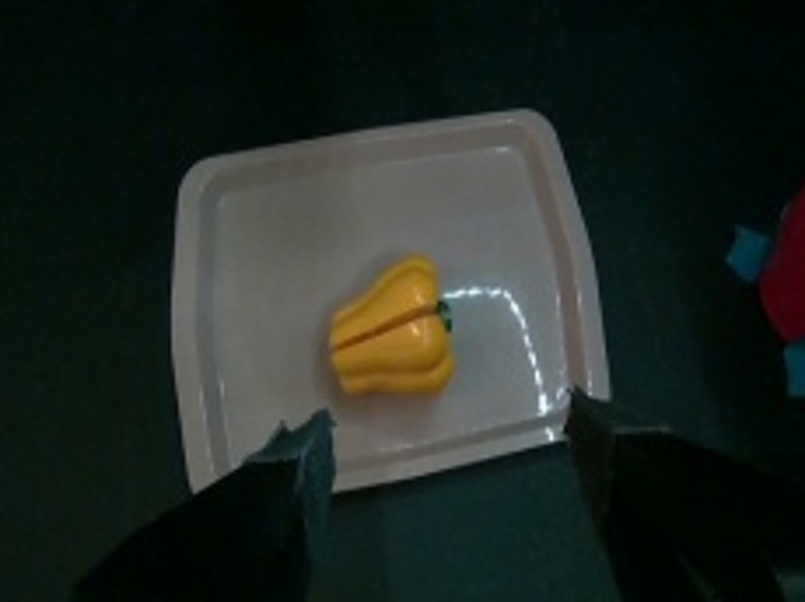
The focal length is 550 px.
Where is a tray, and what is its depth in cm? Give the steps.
Location: (271, 239)
Edges: (172, 336), (594, 276)
Span in pixels = √((594 − 172)² + (336 − 276)²) = 426 px
Real span ≈ 22.8 cm
Depth = focal length × real span ÷ span in pixels = 550 × 22.8 ÷ 426 = 29.4 cm
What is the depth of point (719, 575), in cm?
8.4
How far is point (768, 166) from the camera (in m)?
0.347
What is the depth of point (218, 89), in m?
0.335
